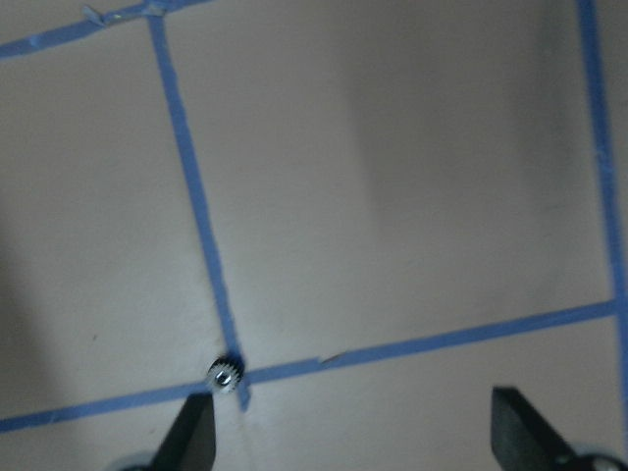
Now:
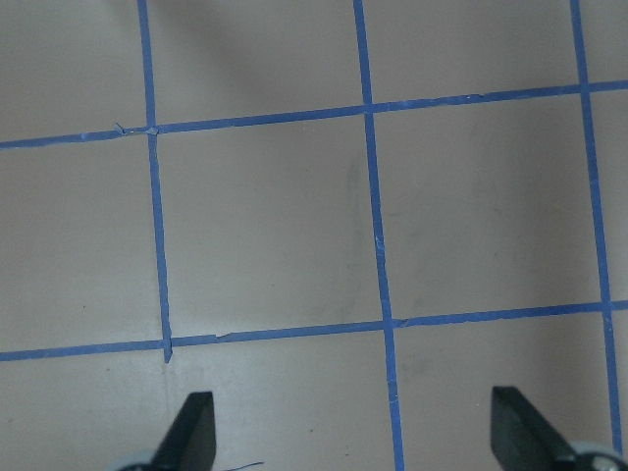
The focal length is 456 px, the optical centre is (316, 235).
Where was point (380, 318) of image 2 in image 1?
[609, 296]
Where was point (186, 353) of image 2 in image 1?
[274, 393]
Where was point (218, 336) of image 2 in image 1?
[323, 359]
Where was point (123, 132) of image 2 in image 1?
[102, 21]
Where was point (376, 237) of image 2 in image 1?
[594, 154]
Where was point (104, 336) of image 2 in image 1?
[136, 379]
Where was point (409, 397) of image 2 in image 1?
out of view
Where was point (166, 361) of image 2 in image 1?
[242, 409]
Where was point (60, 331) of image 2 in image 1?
[64, 379]
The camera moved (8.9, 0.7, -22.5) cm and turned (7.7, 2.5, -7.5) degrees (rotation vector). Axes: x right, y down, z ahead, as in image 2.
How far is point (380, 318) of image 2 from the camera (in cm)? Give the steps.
Same point in image 1: (609, 296)
Lens distortion: small
Corrected for the turn = (609, 296) rotated by (-7.7, -2.5, 7.5) degrees = (576, 394)
Disparity in x = 576 - 380 = 196 px
Pixels from centre = 576 - 316 = 260 px
Depth = (focal length * move right - pixels from centre * move ahead) / disparity = (456 * 8.9 - 260 * (-22.5)) / 196 = (4058.4 - (-5850)) / 196 = 9908.4 / 196 = 50.6 cm
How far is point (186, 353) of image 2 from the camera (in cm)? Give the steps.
Same point in image 1: (274, 393)
Lens distortion: small
Corrected for the turn = (274, 393) rotated by (-7.7, -2.5, 7.5) degrees = (225, 458)
Disparity in y = 458 - 353 = 105 px
Pixels from centre = 458 - 235 = 223 px
Depth = (focal length * move down - pixels from centre * move ahead) / disparity = (456 * 0.7 - 223 * (-22.5)) / 105 = (319.2 - (-5017.5)) / 105 = 5336.7 / 105 = 50.8 cm
